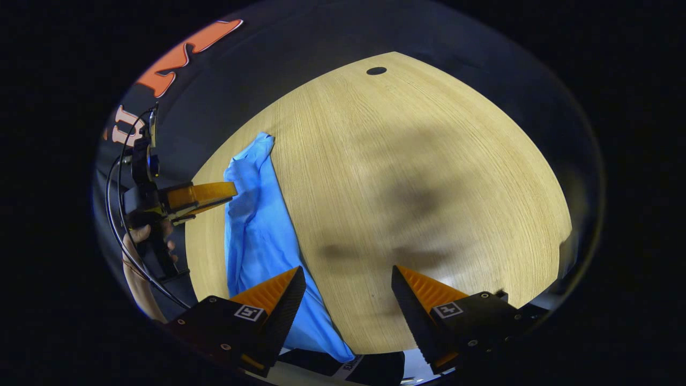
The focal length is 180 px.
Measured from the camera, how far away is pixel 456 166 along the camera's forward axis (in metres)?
0.18

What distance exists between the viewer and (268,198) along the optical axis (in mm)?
290

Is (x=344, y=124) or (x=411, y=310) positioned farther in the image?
(x=344, y=124)

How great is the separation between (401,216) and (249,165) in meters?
0.34

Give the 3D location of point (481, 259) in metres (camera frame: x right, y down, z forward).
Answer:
(0.153, 0.078, 0.132)

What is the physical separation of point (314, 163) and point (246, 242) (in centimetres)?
21.2

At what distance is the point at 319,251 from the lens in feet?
0.72

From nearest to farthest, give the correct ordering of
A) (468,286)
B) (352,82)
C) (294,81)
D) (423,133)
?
(468,286), (423,133), (352,82), (294,81)

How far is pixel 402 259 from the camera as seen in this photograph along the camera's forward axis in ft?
0.57

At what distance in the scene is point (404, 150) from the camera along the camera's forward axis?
21.7 centimetres

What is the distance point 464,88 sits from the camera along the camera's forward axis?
0.20 m

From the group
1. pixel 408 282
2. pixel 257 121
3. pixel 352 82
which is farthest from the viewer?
pixel 257 121

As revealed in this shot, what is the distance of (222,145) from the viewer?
21.66 inches

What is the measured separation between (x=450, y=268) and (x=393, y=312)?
88 mm

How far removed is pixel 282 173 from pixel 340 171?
122mm

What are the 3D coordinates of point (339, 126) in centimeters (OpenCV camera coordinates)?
(-0.8, -14.4, 28.5)

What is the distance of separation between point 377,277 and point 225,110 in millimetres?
661

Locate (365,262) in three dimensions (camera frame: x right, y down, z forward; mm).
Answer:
(26, 89, 190)

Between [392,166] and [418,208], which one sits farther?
[392,166]

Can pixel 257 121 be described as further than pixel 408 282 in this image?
Yes

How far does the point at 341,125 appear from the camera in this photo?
0.28 m

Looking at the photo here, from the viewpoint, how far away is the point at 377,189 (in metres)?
0.21

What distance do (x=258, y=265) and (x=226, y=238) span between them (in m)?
0.14
